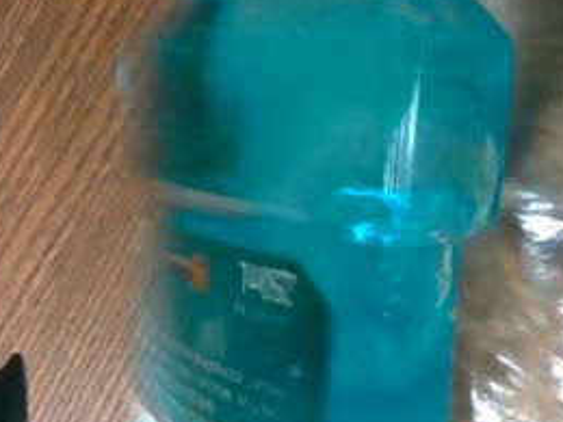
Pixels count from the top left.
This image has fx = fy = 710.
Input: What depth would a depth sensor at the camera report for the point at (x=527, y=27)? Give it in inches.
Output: 5.7
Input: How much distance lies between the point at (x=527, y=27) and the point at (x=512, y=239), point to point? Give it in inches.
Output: 1.8
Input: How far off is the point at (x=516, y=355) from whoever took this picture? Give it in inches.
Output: 5.9
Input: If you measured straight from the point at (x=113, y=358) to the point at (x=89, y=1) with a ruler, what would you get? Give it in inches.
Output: 3.3
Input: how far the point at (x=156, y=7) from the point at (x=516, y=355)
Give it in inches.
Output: 4.4
